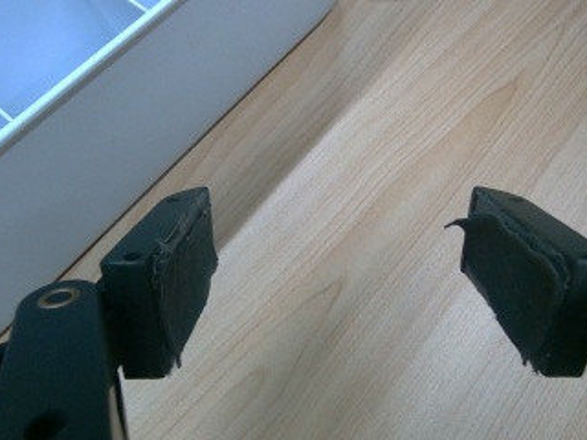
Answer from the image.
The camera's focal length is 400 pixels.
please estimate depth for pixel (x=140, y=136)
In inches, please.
6.0
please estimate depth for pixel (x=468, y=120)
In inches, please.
7.8
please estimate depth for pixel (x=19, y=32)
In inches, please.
6.7
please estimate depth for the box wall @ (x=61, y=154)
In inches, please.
4.9
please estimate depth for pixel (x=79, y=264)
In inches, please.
6.9
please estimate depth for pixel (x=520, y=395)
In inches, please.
6.0
